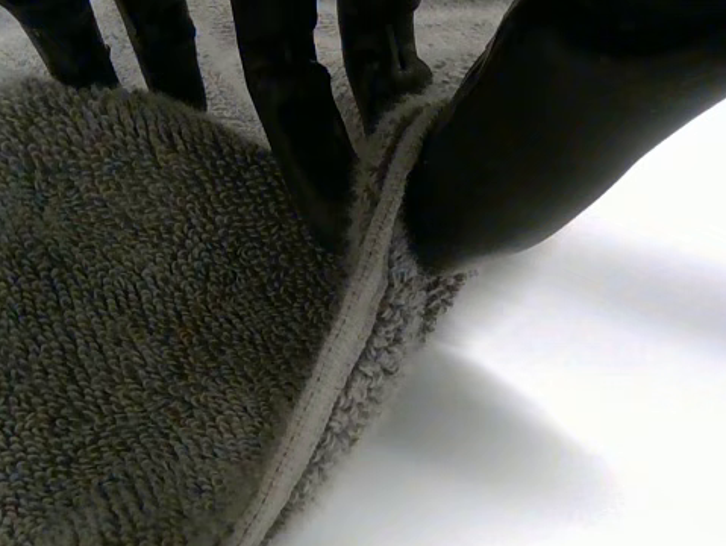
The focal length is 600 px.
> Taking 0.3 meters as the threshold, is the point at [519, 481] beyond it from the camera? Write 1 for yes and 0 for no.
0
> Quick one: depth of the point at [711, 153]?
~0.199 meters.
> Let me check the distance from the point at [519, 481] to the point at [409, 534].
~0.029 meters.
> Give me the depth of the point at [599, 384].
~0.154 meters.
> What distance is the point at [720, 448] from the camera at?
~0.143 meters.
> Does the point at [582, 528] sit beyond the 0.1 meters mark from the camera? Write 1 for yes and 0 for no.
1
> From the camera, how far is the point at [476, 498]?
~0.139 meters.
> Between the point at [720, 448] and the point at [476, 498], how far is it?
~0.061 meters.
